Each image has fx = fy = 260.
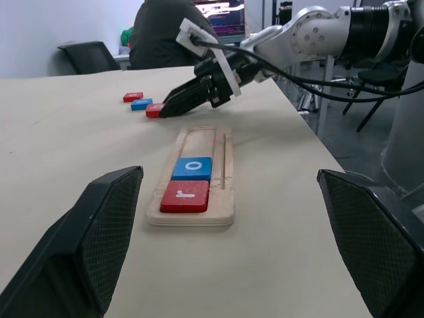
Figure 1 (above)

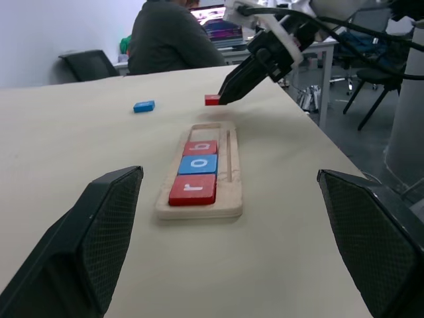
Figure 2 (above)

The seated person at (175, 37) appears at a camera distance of 95 cm.
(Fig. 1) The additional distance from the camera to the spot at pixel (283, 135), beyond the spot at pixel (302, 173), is 7 cm.
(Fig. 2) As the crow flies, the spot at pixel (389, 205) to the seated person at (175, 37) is 101 cm.
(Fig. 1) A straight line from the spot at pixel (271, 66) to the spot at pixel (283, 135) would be 9 cm long.
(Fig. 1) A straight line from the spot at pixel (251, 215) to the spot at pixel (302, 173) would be 7 cm long.
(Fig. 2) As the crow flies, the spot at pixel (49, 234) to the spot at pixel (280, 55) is 30 cm.
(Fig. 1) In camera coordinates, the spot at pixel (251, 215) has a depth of 19 cm.
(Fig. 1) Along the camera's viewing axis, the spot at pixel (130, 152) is 29 cm out.
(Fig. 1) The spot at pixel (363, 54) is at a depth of 30 cm.
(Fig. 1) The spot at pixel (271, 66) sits 31 cm from the camera.
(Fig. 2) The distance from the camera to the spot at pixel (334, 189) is 9 cm.
